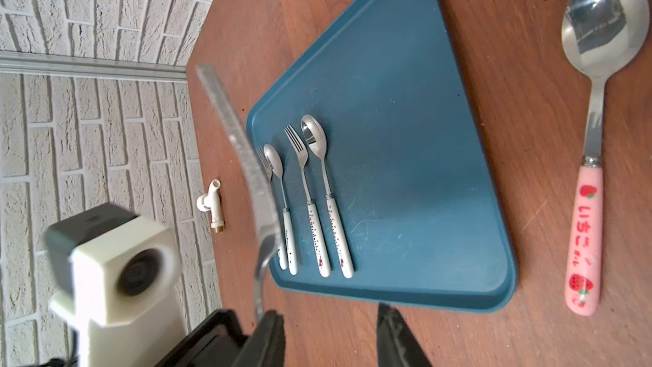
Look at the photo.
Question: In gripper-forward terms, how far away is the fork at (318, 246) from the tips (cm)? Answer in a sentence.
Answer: Depth-wise, along the approach, the fork at (318, 246) lies in front of the fingers by 22.5 centimetres.

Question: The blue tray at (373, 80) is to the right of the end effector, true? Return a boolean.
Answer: true

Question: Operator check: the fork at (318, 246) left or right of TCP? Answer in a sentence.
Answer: Relative to the end effector, the fork at (318, 246) falls on the left.

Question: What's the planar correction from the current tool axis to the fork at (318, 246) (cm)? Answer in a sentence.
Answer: To line the gripper up with the fork at (318, 246) in its own frame, it should move 2.1 centimetres to the left and 17.4 centimetres down.

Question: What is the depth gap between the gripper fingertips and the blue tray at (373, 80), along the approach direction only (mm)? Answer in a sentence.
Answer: Along where the gripper points, the separation between its tips and the blue tray at (373, 80) is 232 millimetres.

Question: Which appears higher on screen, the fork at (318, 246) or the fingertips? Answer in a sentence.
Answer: The fork at (318, 246) is higher in the photo.

